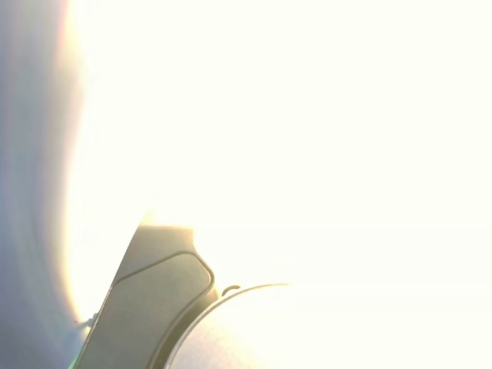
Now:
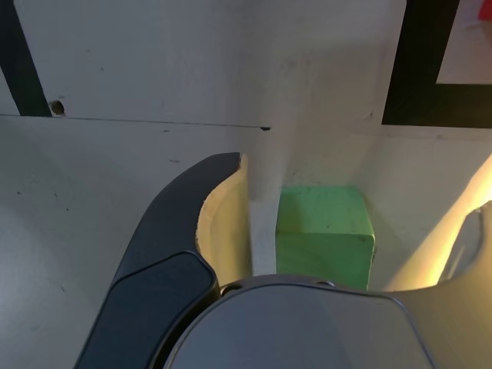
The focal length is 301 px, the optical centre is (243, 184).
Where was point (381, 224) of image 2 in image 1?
out of view
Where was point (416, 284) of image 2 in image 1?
out of view
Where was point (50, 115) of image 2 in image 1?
out of view
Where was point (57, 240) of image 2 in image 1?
out of view
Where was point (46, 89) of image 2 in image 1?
out of view
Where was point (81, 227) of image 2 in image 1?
out of view
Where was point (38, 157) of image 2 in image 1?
out of view
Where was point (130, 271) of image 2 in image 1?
on the gripper
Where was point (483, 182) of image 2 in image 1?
out of view
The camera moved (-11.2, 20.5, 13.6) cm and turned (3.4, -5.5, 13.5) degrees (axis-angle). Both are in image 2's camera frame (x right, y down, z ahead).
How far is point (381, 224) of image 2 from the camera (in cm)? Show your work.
Match in image 1: out of view, so can't triangulate
Depth ≈ 16.1 cm
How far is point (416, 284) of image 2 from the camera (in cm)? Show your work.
Match in image 1: out of view, so can't triangulate
Depth ≈ 17.7 cm
